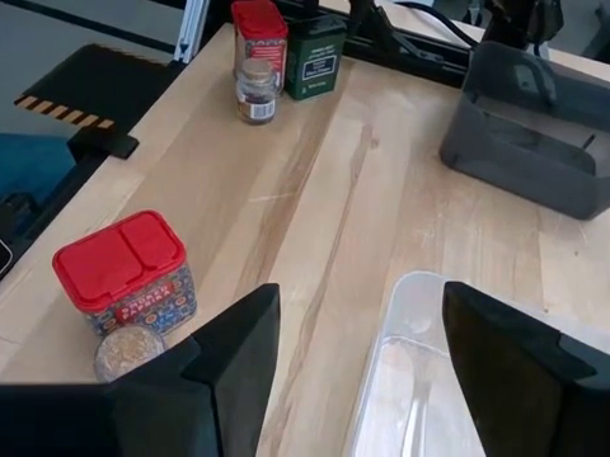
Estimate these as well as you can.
1. the depth at the grey tray at column 554, row 121 in meters?
The estimated depth of the grey tray at column 554, row 121 from the camera is 0.476 m.
2. The grey tray at column 554, row 121 to the spot at column 23, row 357, how far in meters?
As the crow flies, the grey tray at column 554, row 121 to the spot at column 23, row 357 is 0.562 m.
3. delta depth the spot at column 228, row 93 vs the spot at column 23, row 357 in meters?
The difference in camera distance, the spot at column 228, row 93 minus the spot at column 23, row 357, is 0.191 m.
4. For the log: distance between the spot at column 264, row 433 and the spot at column 142, row 43 in meters?
Straight-line distance, the spot at column 264, row 433 to the spot at column 142, row 43: 2.107 m.
5. How far do you reckon the spot at column 59, row 42 is from the spot at column 61, row 238 in meters?
The distance separating the spot at column 59, row 42 and the spot at column 61, row 238 is roughly 1.969 m.
6. How far away does the spot at column 61, row 238 sit from the point where this was shot in meters?
The spot at column 61, row 238 has a depth from the camera of 0.339 m.
7. how far away is the spot at column 99, row 206 from the spot at column 228, row 93
[meters]
The segment joining the spot at column 228, row 93 and the spot at column 99, row 206 has a length of 0.196 m.
8. The spot at column 99, row 206 vs the spot at column 142, row 43, which is nearer the lens?
From the camera's viewpoint, the closer of the spot at column 99, row 206 and the spot at column 142, row 43 is the spot at column 99, row 206.
